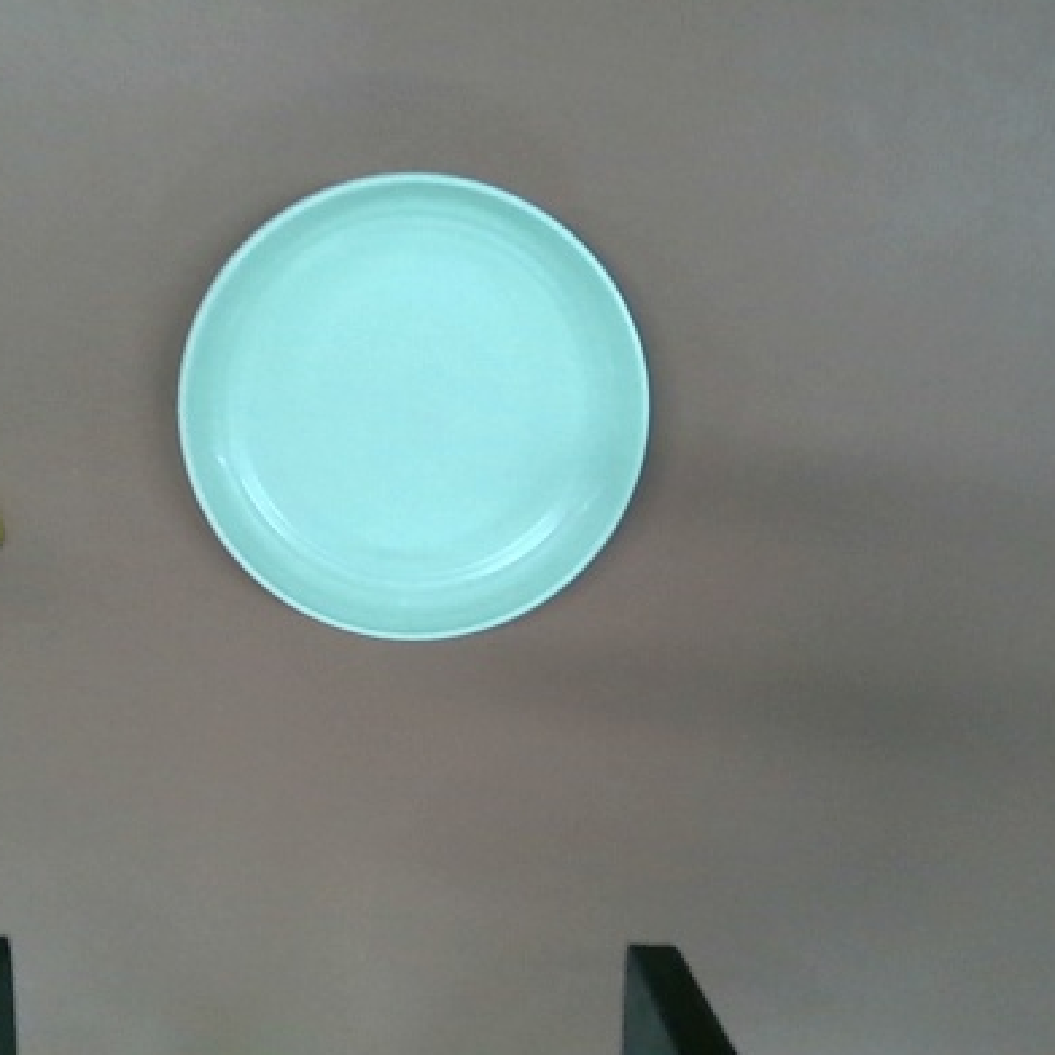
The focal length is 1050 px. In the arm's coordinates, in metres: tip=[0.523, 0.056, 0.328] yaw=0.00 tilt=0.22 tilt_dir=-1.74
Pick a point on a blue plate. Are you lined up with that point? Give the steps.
Blue plate: pixel (418, 370)
Going straight down, the gripper lands at: (392, 481)
Offset right in the picture ≈ 0.011 m
Offset up in the picture ≈ 0.050 m
Picture right, in the arm's axes = (cos(yaw), sin(yaw)) = (cos(0.00), sin(0.00)) = (1.000, 0.000)
Picture up, in the arm's axes = (-sin(yaw), cos(yaw)) = (0.000, 1.000)
Move = offset right * picture right + offset up * picture up = 0.011 * (1.000, 0.000) + 0.050 * (0.000, 1.000) = (0.011, 0.050) m
New position = tip + move = (0.523, 0.056) + (0.011, 0.050) = (0.534, 0.106) m
Length of the move = sqrt(0.011^2 + 0.050^2) = 0.051 m
Lined up (within 0.02 m)? 0.051 >= 0.02, so no
